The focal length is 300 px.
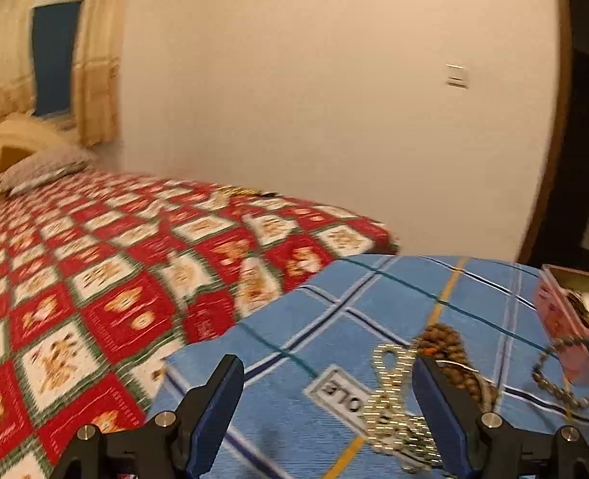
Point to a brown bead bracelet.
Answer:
(448, 350)

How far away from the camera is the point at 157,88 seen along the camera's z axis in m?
1.848

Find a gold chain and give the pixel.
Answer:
(390,403)

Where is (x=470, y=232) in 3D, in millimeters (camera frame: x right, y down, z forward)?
(804, -57, 1193)

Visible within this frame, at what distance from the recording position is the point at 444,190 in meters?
1.203

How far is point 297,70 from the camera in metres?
1.369

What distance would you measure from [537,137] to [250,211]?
1.209 m

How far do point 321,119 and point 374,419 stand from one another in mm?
1437

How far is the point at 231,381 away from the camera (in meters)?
0.095

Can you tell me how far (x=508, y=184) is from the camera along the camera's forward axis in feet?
3.367

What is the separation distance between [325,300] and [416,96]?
1215 millimetres

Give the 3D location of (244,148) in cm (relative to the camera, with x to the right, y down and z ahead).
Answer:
(-30.1, -54.8, 170.8)

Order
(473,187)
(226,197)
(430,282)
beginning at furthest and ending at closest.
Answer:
(473,187) > (226,197) > (430,282)

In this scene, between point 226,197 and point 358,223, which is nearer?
point 358,223

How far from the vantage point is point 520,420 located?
0.141 metres

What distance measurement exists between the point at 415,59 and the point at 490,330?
1269 mm

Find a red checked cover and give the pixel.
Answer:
(59, 296)

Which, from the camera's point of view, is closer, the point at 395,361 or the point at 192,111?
the point at 395,361

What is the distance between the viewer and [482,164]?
3.502 ft

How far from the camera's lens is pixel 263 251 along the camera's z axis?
0.369 m
